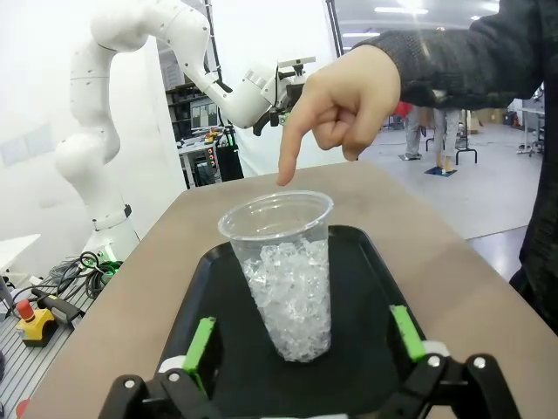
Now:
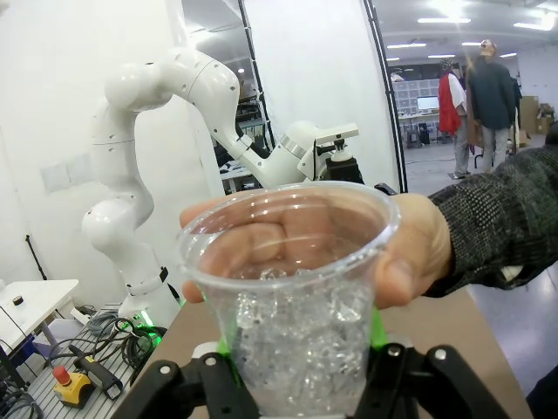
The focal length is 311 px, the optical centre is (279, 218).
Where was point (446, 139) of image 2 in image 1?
[398, 125]
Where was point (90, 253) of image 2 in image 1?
[47, 227]
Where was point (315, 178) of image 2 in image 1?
[276, 103]
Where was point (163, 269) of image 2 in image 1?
[127, 206]
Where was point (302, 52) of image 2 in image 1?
[261, 29]
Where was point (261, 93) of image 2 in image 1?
[217, 68]
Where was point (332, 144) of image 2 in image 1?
[292, 70]
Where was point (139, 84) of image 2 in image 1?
[122, 22]
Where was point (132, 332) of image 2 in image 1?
[96, 267]
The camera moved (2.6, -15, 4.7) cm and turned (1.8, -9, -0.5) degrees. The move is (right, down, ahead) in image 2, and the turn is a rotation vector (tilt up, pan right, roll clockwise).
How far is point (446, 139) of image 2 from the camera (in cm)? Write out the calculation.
In image 1: (398, 125)
Lens distortion: too large to triangulate
Depth ~ 562.2 cm
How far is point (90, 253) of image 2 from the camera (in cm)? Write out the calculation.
In image 1: (47, 227)
Lens distortion: too large to triangulate
Depth ~ 205.4 cm
